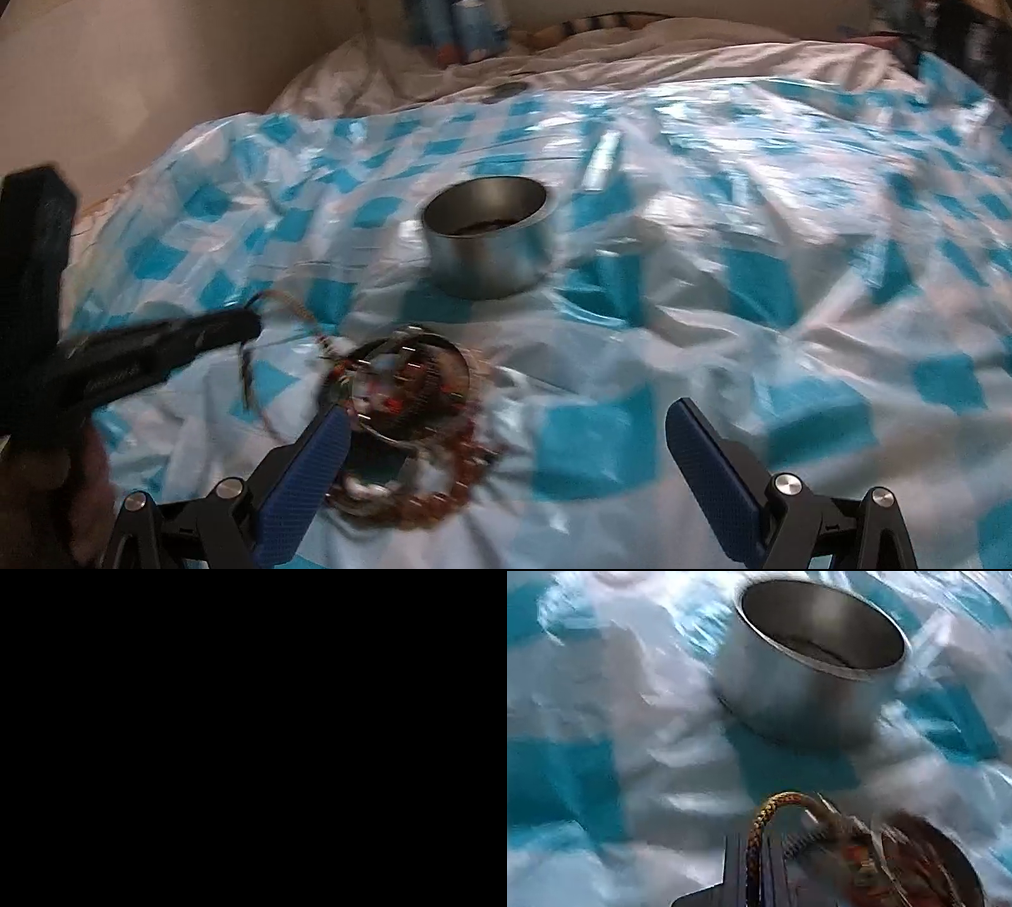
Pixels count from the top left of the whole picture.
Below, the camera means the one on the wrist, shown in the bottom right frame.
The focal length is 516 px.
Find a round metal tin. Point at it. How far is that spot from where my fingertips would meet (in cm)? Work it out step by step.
Where the fingertips would meet: pixel (742, 856), depth ≈ 13.1 cm
Round metal tin: pixel (807, 680), depth ≈ 23.3 cm
Forward = object depth − fingertip depth = 23.3 − 13.1 = 10.2 cm
Right of the fingertips ≈ 2.9 cm
Down from the fingertips ≈ -5.4 cm
Distance = √(forward² + right² + down²) = √(10.2² + 2.9² + (-5.4)²) = 11.9 cm
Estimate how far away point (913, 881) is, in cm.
18.7
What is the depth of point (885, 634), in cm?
28.7
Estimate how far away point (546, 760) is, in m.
0.220
